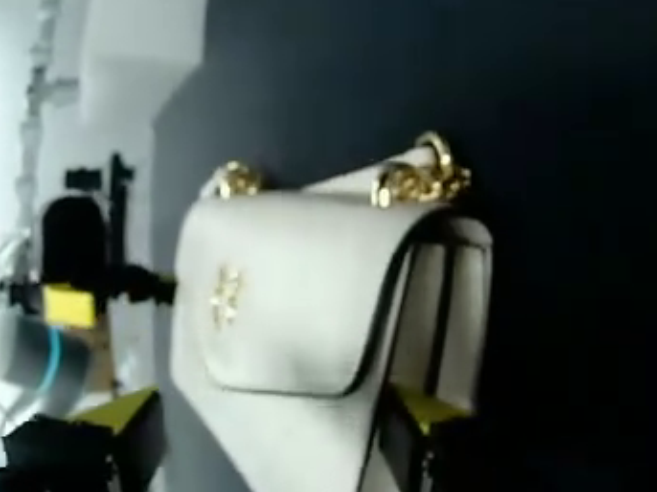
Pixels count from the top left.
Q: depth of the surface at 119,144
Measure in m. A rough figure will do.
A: 2.42 m
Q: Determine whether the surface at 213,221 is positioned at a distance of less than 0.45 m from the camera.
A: yes
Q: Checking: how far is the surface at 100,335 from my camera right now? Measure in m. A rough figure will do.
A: 2.30 m
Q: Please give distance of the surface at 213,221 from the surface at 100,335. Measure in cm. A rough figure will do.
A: 259 cm
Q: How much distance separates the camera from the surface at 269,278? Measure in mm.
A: 148 mm
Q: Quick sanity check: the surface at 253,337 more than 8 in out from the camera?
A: no
